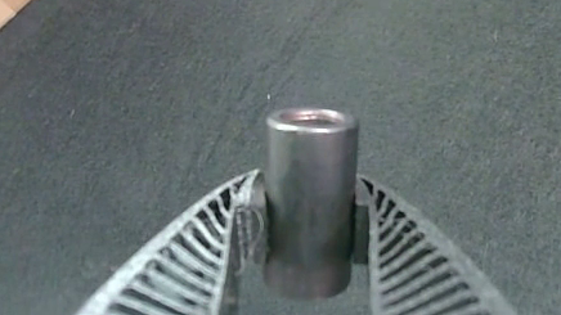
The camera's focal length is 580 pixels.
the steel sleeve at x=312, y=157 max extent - 0.040 m
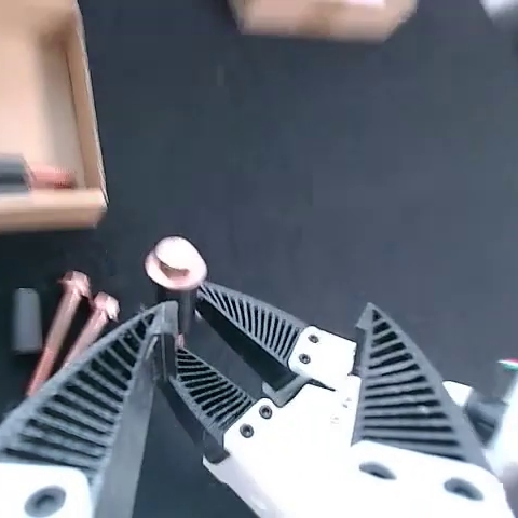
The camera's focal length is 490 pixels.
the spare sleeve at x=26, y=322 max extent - 0.040 m
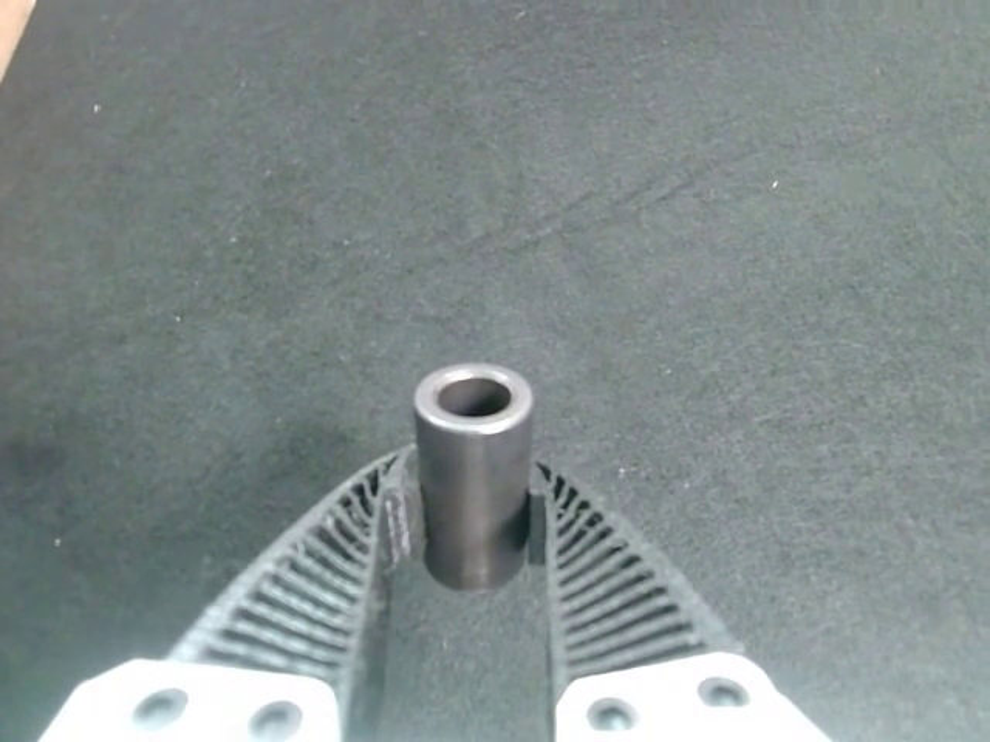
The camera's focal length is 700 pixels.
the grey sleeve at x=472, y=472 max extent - 0.042 m
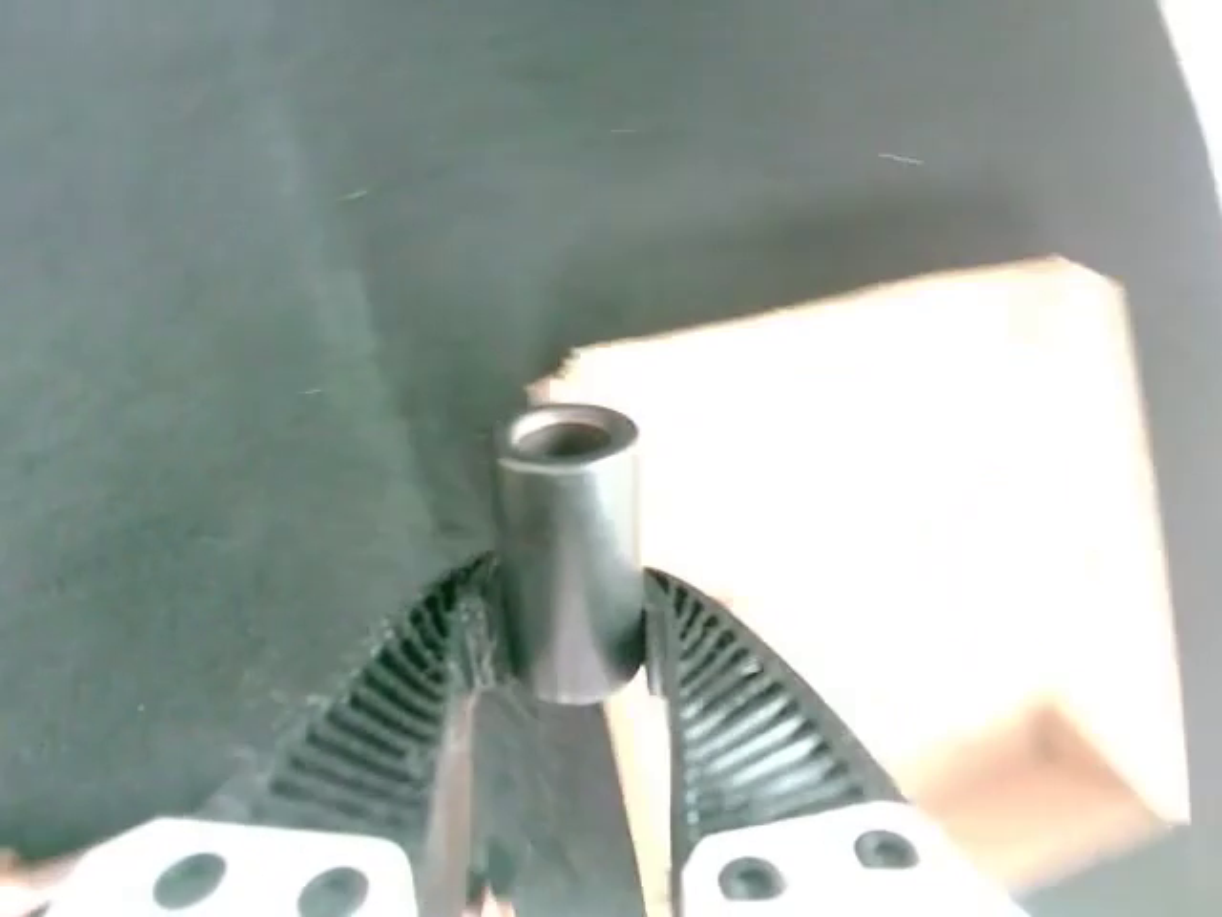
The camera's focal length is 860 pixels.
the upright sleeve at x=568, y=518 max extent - 0.043 m
